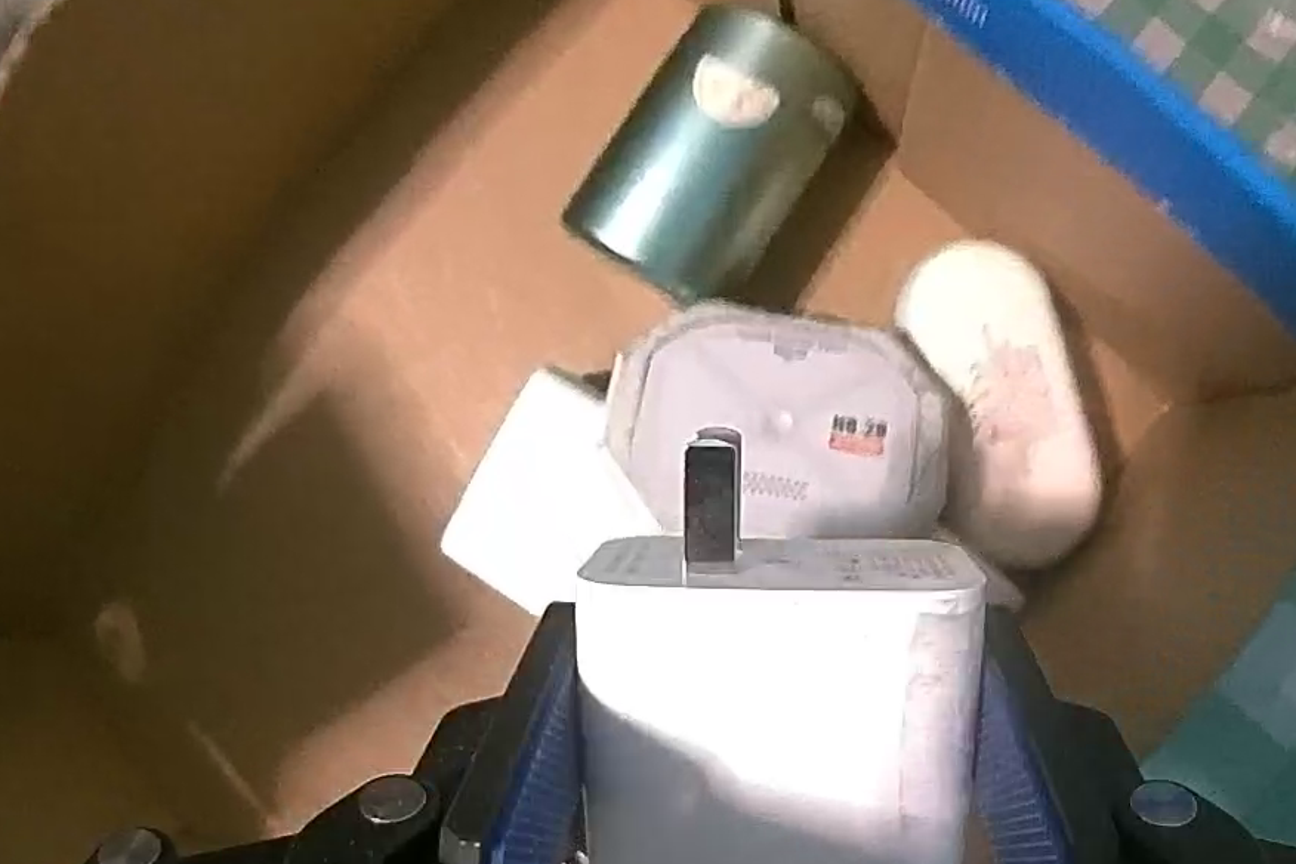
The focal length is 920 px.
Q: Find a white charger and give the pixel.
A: (777, 746)
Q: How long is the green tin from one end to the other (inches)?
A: 2.4 inches
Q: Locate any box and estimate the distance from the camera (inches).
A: (120, 270), 7.4 inches
